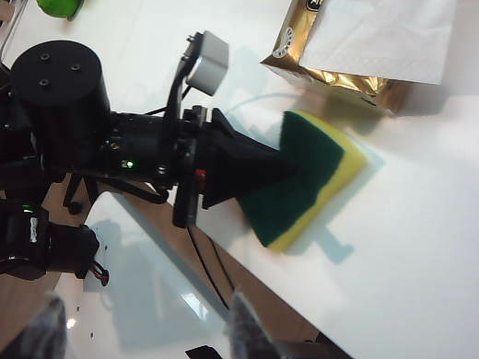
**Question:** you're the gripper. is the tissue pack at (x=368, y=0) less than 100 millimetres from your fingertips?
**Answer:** No.

